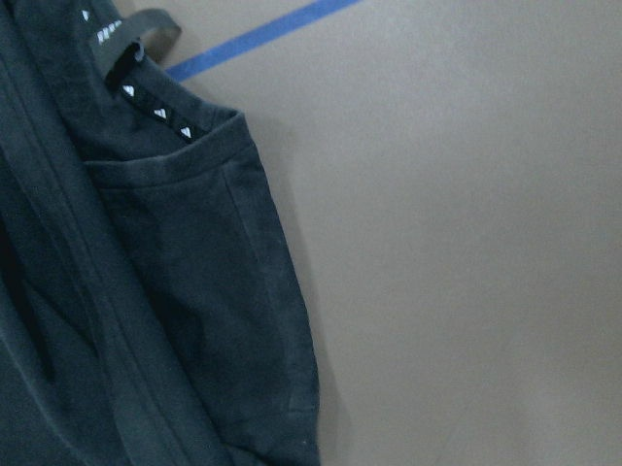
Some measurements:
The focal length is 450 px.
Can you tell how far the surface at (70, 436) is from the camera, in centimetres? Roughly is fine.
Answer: About 21 centimetres.
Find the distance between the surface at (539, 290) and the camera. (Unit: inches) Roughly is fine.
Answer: I'd estimate 8 inches.
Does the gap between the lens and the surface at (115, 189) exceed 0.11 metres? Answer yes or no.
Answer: Yes.
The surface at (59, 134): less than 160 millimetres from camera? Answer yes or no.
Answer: No.
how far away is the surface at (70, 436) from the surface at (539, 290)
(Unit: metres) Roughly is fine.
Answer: The distance is about 0.23 metres.
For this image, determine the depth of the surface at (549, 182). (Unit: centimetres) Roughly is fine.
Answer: It's about 20 centimetres away.
